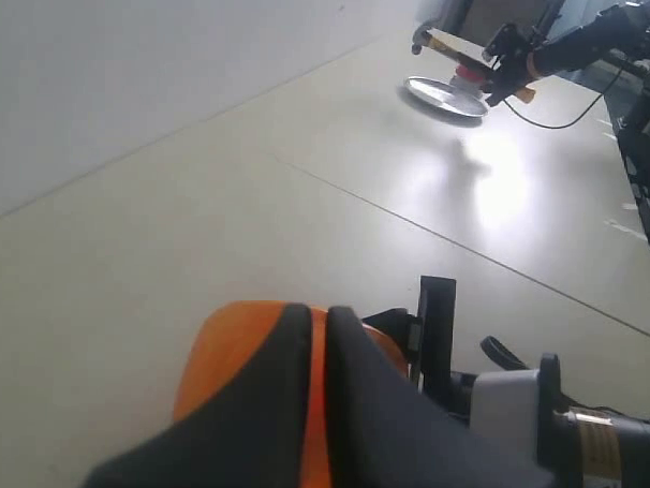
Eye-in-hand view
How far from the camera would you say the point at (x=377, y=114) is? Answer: Looks like 913mm.
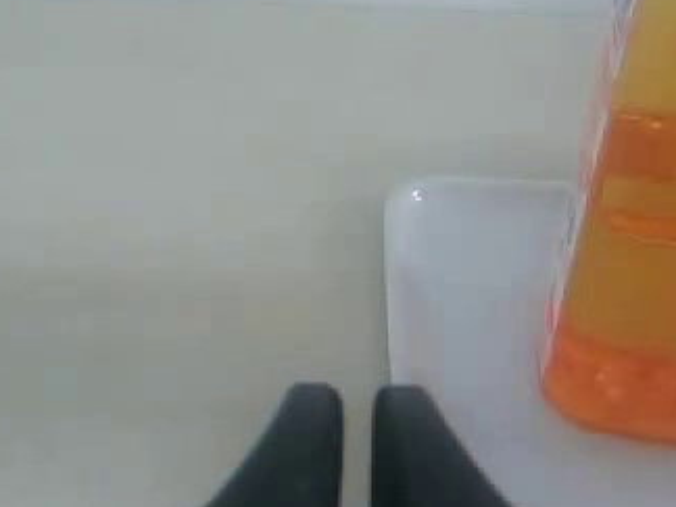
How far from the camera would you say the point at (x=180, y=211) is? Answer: Looks like 453mm.
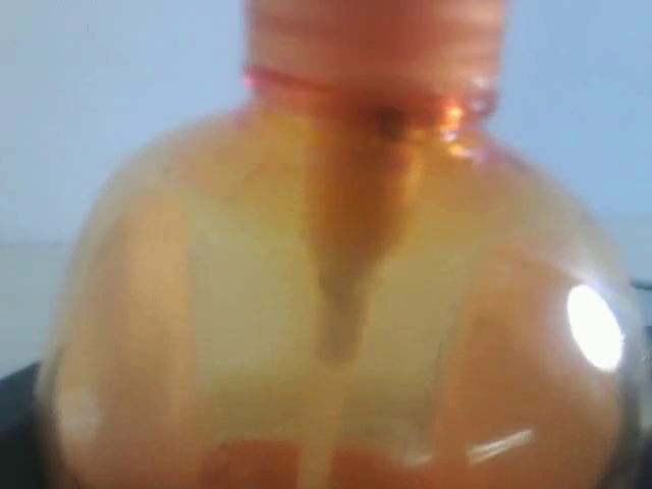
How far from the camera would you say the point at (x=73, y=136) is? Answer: Looks like 389mm.
